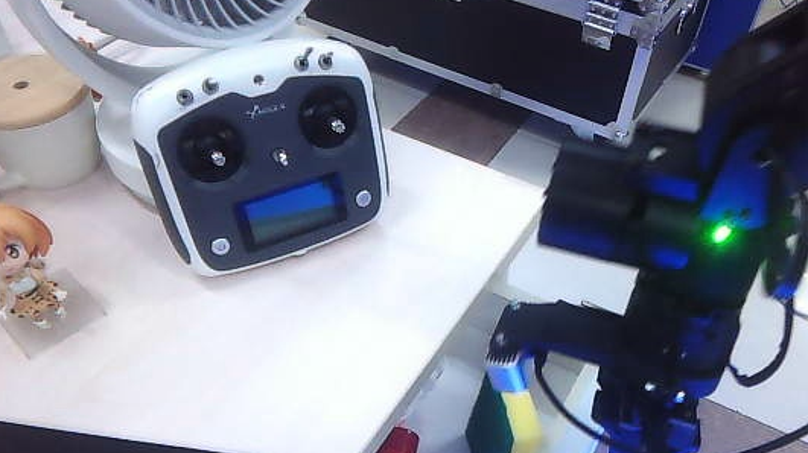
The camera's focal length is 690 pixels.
Sorting detections by x ascending, would the remote controller come after or before an object sitting exactly at the image centre?

before

Suppose the photo fades out column by column, beginning on the right. Is the remote controller gone before the middle of the picture?

no

